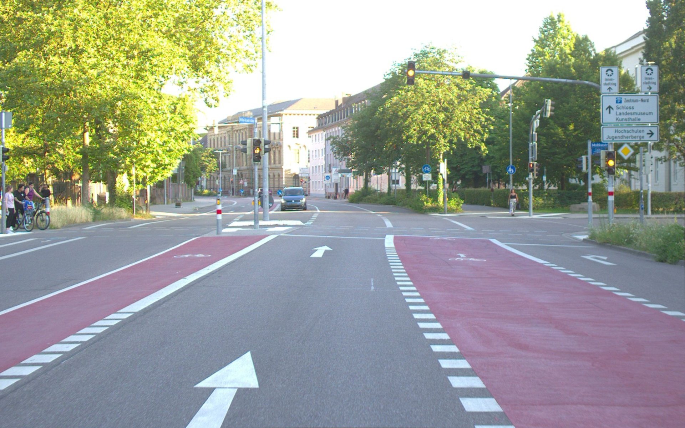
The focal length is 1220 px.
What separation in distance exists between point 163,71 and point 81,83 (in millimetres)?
13128

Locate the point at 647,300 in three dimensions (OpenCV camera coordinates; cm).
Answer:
(431, 127, 1714)

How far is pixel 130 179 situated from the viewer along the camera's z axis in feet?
231

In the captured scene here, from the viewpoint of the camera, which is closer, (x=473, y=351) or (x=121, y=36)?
(x=473, y=351)

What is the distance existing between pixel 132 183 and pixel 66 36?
1411 cm

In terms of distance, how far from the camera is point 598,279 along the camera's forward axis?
21.0 metres

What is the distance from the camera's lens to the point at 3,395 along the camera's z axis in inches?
342

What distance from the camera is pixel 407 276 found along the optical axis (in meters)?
20.1

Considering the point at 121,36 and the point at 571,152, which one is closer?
the point at 121,36

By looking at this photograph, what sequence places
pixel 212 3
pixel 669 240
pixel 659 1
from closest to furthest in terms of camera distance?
1. pixel 669 240
2. pixel 212 3
3. pixel 659 1

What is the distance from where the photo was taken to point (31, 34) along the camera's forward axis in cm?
5997

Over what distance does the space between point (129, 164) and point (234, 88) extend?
8.00m

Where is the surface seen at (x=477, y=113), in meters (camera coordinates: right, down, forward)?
(8.33, -5.76, 74.09)

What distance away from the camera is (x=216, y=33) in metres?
75.9

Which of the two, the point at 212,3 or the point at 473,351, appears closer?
the point at 473,351

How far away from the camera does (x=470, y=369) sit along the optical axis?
400 inches

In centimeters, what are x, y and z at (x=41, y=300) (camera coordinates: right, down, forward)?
(-392, 118, 1600)

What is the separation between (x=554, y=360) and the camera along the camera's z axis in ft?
35.0

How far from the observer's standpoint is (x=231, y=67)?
71941 mm

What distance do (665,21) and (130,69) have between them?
33.9 m

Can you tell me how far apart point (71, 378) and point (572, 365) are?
4.17 meters

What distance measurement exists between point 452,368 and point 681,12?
2622 inches

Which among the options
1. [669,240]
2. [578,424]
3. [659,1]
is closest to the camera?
[578,424]
